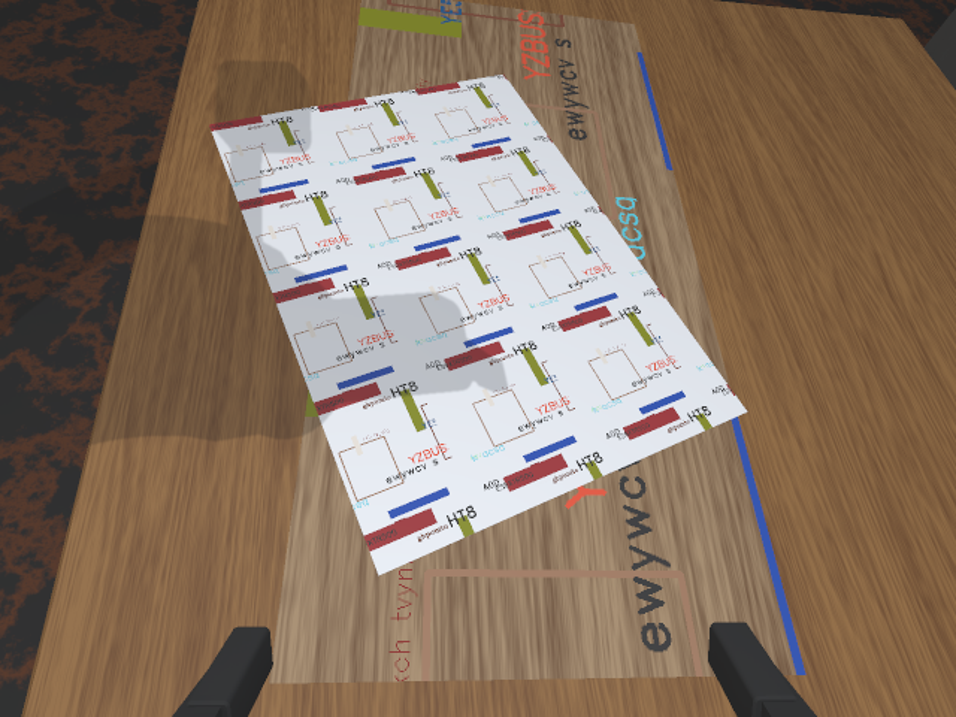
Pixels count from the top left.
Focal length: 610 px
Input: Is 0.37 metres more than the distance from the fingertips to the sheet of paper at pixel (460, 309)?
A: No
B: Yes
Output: B
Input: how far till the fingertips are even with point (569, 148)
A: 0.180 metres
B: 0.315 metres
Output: B
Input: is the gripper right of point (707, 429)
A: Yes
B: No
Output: B
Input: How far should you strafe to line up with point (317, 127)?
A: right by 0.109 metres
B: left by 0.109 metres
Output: B
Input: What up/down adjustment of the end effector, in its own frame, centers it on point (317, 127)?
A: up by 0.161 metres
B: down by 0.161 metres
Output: A
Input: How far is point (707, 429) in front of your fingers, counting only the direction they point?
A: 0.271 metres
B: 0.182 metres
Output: B
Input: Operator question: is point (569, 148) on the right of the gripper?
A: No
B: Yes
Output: B
